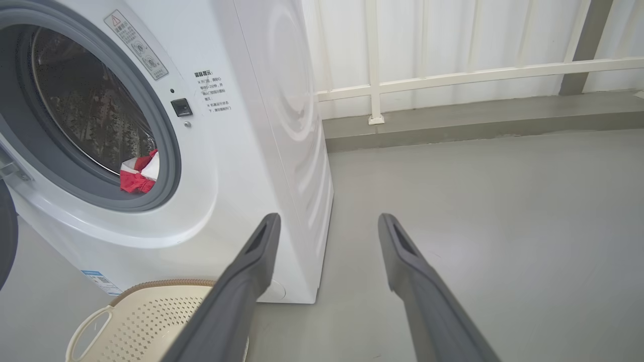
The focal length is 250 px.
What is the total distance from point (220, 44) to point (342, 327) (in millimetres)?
518

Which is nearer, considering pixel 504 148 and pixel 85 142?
pixel 85 142

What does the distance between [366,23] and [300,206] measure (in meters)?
0.834

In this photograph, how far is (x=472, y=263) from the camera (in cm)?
54.9

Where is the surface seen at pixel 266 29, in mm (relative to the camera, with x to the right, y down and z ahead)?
(-76, -216, 346)

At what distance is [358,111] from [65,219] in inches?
40.97

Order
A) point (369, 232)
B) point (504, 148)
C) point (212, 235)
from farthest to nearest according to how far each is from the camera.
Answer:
point (504, 148)
point (369, 232)
point (212, 235)

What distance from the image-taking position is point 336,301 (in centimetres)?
53.7

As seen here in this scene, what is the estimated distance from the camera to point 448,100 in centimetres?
108.9

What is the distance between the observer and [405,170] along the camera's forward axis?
0.901 metres

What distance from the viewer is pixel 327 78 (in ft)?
3.426

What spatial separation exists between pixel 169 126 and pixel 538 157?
1053mm

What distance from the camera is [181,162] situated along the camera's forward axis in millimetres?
368

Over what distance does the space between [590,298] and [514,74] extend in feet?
2.667

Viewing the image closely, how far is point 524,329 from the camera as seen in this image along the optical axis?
0.422 metres

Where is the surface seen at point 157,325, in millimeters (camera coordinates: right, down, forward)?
(-362, 323, 533)

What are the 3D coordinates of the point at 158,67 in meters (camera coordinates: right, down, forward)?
(-0.191, -0.135, 0.285)

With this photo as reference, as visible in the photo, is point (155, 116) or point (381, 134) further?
point (381, 134)

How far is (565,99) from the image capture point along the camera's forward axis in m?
0.931

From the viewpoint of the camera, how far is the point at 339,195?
2.774ft

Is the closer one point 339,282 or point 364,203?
point 339,282

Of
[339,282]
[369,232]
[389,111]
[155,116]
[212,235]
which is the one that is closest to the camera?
[155,116]

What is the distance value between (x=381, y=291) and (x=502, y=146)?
0.751 meters
